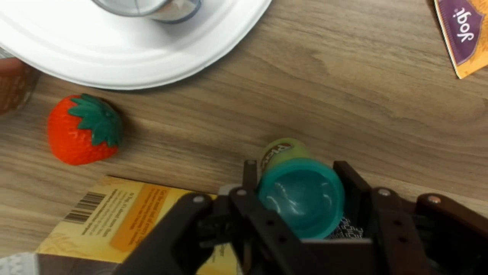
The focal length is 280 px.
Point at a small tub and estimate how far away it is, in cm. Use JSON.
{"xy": [301, 203], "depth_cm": 15.2}
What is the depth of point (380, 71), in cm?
19.3
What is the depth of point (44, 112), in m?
0.20
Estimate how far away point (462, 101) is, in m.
0.20
